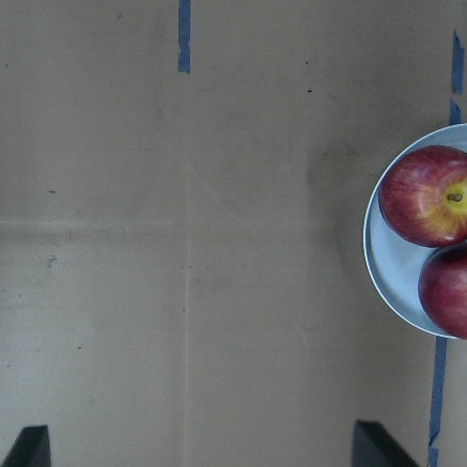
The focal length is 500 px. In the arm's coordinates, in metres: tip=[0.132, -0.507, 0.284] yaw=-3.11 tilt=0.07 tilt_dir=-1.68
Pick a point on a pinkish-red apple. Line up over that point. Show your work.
Pinkish-red apple: at (435, 192)
Going straight down, the gripper lands at: (175, 310)
Gap right in the picture ≈ 0.192 m
Gap up in the picture ≈ 0.093 m
Picture right, in the arm's axes = (cos(yaw), sin(yaw)) = (cos(-3.11), sin(-3.11)) = (-1.000, -0.032)
Picture up, in the arm's axes = (-sin(yaw), cos(yaw)) = (0.032, -1.000)
Move = gap right × picture right + gap up × picture up = 0.192 × (-1.000, -0.032) + 0.093 × (0.032, -1.000) = (-0.189, -0.099) m
Target = tip + move = (0.132, -0.507) + (-0.189, -0.099) = (-0.057, -0.606) m
Distance to move = √((-0.189)² + (-0.099)²) = 0.213 m
Lined up before the move (within 0.02 m)? 0.213 ≥ 0.02, so no
